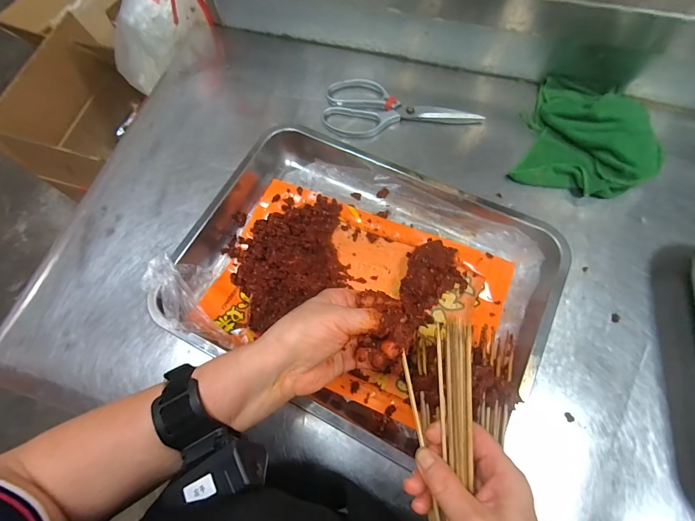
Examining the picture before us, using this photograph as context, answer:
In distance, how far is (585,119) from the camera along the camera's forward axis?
17.74 inches

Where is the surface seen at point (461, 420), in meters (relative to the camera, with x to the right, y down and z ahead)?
(0.085, 0.119, 0.262)

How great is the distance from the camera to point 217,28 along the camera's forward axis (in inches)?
23.99

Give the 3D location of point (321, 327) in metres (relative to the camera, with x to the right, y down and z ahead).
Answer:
(-0.019, 0.049, 0.261)

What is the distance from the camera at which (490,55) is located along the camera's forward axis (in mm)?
516

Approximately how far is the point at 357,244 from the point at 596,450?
0.328m

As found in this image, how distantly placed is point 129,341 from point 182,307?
0.103 metres

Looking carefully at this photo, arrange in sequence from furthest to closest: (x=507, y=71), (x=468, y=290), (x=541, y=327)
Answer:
(x=507, y=71) > (x=468, y=290) > (x=541, y=327)

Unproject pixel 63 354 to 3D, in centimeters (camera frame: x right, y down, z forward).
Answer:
(-32.5, 10.7, 40.3)

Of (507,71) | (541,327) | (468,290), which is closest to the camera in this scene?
(541,327)

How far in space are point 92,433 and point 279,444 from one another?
0.172 meters

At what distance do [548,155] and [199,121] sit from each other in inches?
19.53

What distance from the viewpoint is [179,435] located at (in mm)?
243

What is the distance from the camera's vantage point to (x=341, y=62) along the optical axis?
1.903ft

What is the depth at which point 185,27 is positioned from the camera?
1.939 feet

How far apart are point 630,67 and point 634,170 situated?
0.160 m

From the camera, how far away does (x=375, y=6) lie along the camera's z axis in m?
0.494

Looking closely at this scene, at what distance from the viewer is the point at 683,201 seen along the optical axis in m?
0.450

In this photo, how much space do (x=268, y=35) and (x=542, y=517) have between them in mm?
751

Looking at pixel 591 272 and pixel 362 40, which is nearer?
pixel 591 272

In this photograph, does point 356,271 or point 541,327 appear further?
point 356,271

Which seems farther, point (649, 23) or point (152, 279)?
point (649, 23)

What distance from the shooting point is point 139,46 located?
639 millimetres
